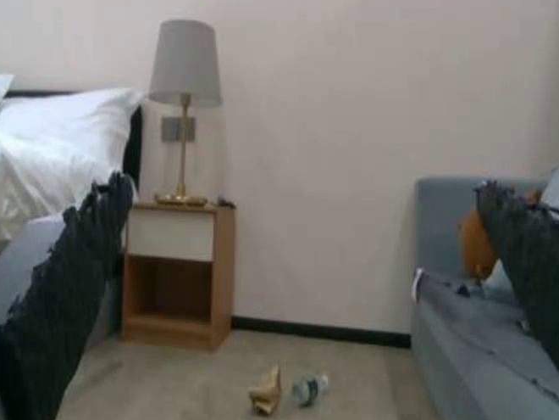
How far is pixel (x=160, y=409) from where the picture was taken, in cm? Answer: Roughly 122.0cm.
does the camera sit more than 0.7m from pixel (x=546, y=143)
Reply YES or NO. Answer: YES.
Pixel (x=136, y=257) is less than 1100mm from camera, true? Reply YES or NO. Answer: NO.
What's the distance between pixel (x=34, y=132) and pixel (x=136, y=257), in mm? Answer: Roughly 620mm.
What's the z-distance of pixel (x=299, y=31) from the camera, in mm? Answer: Roughly 1979mm.
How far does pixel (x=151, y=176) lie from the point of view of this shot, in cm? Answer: Roughly 208.1cm.
